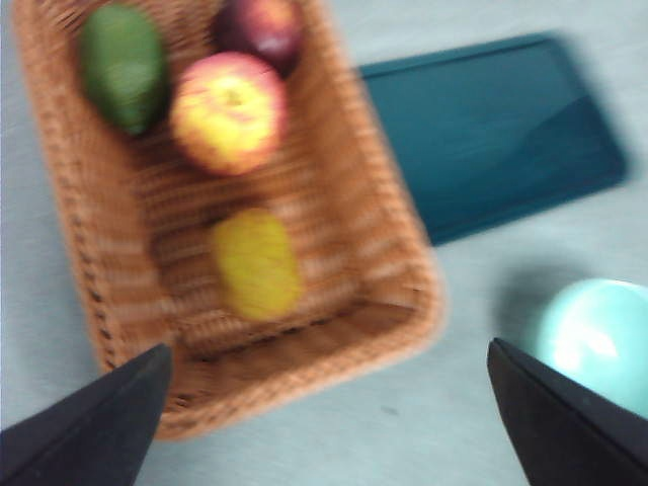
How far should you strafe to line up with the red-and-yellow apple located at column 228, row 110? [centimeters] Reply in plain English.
Lining my fingers up with the red-and-yellow apple located at column 228, row 110 takes a sideways move of 6.2 centimeters left.

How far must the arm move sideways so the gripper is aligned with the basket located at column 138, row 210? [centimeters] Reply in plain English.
For the fingers to line up with the basket located at column 138, row 210, the hand should shift 13.1 centimeters left.

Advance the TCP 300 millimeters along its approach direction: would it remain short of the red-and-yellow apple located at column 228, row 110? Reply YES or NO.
NO

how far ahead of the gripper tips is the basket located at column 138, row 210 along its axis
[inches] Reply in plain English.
To be level with the basket located at column 138, row 210, the gripper must still advance 7.6 inches.

